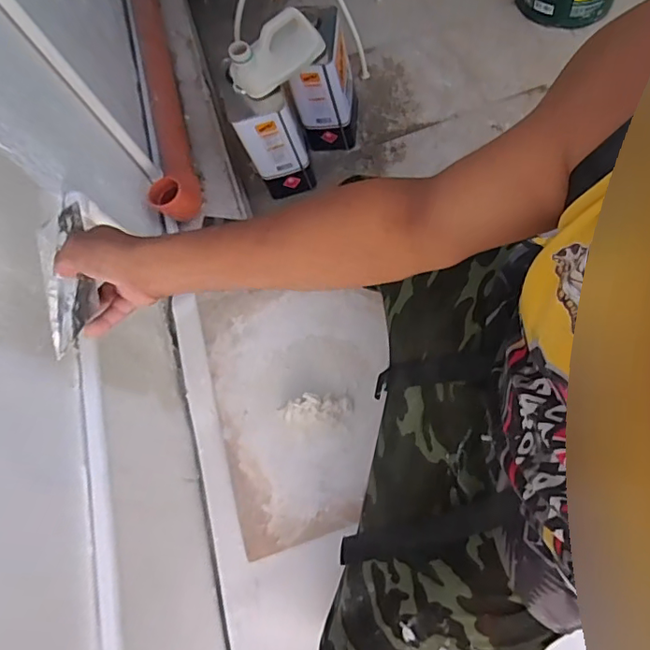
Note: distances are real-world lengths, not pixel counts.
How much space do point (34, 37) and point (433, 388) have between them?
2.465 ft

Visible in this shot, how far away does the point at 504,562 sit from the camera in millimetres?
549

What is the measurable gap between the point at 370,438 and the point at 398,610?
266 mm

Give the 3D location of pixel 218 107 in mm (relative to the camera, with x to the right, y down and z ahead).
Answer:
(-231, -504, 1212)

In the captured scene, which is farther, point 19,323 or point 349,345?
point 349,345

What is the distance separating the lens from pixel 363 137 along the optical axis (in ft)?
3.804

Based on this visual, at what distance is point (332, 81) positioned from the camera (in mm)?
990

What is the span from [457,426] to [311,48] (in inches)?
28.60

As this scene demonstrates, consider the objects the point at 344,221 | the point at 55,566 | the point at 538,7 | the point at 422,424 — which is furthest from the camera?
the point at 538,7

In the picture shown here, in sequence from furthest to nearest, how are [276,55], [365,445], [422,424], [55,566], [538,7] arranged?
[538,7] > [276,55] > [365,445] > [422,424] > [55,566]

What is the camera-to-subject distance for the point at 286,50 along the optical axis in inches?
36.54

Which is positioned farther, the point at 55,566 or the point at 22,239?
the point at 22,239

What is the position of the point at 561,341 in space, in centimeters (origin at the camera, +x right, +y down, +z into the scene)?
(14.9, 1.1, 30.7)

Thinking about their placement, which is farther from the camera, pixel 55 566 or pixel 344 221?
pixel 55 566

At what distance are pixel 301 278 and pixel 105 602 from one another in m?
0.386

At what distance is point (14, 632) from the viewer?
536mm

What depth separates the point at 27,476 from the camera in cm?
58.1

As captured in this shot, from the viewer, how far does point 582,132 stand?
0.242 m

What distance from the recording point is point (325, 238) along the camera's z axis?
17.93 inches

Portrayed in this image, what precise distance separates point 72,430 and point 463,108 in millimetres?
924

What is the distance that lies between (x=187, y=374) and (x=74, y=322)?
1.260 feet

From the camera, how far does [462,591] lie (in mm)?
564

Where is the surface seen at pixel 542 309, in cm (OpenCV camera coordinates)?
(14.6, -1.1, 32.5)
